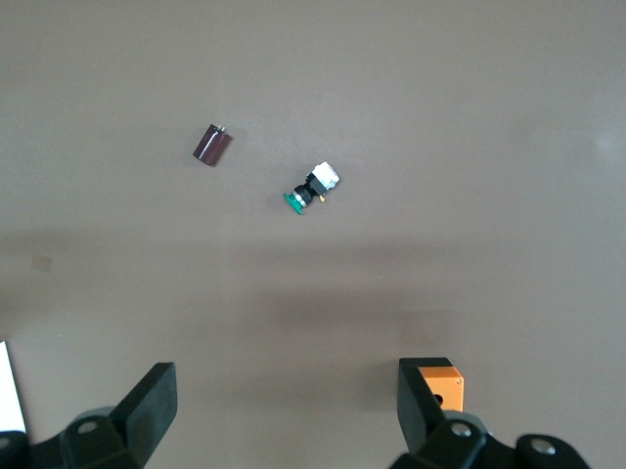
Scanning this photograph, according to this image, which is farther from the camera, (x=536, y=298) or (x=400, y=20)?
(x=536, y=298)

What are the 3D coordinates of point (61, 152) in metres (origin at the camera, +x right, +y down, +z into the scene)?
(-0.368, -0.121, 0.543)

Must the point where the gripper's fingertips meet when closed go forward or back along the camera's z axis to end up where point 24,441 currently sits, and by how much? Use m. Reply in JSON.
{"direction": "back", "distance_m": 0.045}

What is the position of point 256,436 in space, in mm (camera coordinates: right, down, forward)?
(-94, 321, 601)

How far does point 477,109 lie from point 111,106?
1.708ft

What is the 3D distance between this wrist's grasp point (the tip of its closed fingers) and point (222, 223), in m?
0.419

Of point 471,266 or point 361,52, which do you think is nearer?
point 361,52

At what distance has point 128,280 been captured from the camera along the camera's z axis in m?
0.568

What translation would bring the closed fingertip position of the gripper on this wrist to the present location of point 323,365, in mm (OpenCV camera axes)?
(23, 142, 421)

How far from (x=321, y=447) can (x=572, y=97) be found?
64.8cm

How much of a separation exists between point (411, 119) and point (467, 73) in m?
0.099

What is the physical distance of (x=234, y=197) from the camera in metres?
0.551

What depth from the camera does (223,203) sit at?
1.811 feet

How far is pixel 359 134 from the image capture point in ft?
1.764

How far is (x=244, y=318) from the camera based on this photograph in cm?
57.5

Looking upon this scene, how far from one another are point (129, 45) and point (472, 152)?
19.96 inches

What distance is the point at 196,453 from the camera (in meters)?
0.606

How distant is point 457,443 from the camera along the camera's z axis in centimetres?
10.1

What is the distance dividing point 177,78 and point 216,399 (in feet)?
1.590

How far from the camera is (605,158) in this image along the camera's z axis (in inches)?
21.33

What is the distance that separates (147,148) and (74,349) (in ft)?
1.094

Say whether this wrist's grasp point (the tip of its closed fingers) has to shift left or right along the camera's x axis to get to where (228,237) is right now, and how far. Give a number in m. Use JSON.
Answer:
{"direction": "left", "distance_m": 0.118}

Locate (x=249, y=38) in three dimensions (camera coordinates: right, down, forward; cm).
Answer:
(-9.1, -27.4, 52.1)

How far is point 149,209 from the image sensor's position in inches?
21.78

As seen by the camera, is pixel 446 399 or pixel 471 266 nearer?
pixel 446 399
